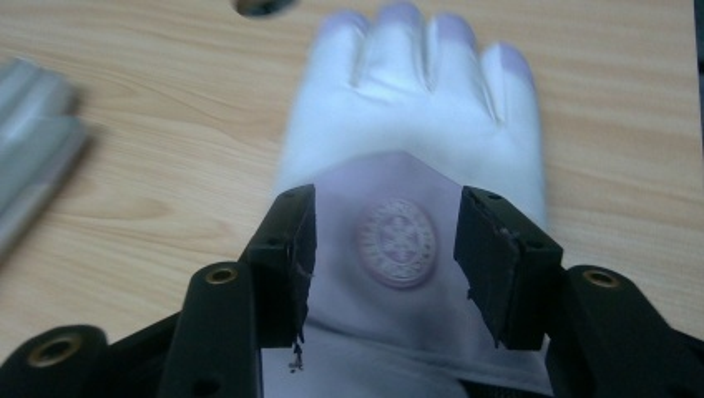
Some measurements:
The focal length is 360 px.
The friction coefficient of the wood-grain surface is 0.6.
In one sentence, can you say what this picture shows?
A white and pale purple glove lies on a light wood-grain surface, seen between the two black jaws of a gripper.

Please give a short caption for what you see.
Gripper over a white and purple glove

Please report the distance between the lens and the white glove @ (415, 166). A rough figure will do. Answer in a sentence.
The estimated depth of the white glove @ (415, 166) from the camera is 128 mm.

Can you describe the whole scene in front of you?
My two black gripper jaws reach in from the bottom of the view, on either side of a white glove with pale purple fingertips and a round emblem on a purple panel. The glove lies on a light wood-grain surface. At the left edge there is a blurry, greyish-white object that looks like another glove, and part of a small dark object shows at the top.

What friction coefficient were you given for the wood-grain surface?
0.6

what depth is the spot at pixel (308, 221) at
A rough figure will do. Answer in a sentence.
The range from the camera to the spot at pixel (308, 221) is 90 mm.

